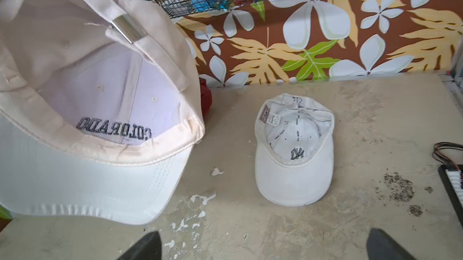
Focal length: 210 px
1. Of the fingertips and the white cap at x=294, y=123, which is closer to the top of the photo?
the white cap at x=294, y=123
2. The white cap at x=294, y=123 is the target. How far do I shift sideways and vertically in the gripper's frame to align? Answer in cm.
right: 7.5cm, then down: 14.7cm
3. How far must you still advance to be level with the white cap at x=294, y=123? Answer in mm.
410mm
